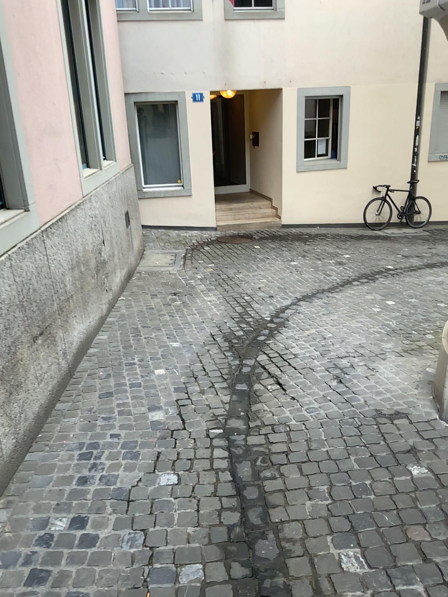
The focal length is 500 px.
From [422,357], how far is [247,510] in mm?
2306

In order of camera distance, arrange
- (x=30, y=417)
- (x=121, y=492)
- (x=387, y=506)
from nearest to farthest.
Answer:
1. (x=387, y=506)
2. (x=121, y=492)
3. (x=30, y=417)

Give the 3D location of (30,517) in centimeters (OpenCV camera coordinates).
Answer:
(-88, 103, 227)

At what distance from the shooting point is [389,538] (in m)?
2.09

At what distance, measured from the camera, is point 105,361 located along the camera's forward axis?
405cm

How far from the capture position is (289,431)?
298cm

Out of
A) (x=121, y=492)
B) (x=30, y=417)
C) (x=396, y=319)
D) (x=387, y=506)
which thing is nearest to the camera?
(x=387, y=506)

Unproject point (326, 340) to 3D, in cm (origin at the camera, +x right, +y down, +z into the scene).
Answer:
(92, 43, 439)

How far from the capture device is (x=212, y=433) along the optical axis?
301cm

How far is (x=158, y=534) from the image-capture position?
219 cm

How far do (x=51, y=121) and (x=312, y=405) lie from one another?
2.81m

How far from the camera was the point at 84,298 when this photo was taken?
4238 mm

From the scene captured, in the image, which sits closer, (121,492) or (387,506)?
(387,506)

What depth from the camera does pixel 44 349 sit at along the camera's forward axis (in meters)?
3.12

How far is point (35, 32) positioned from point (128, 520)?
10.7 ft

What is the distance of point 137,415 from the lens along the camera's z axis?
127 inches

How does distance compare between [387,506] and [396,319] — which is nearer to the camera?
[387,506]

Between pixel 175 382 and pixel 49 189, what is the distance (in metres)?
1.69

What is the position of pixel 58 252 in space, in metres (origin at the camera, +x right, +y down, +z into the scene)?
(-1.19, -0.29, 3.59)

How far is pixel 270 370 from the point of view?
152 inches

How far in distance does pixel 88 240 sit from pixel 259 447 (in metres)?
2.62

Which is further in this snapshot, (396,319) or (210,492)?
(396,319)

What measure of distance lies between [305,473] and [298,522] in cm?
36
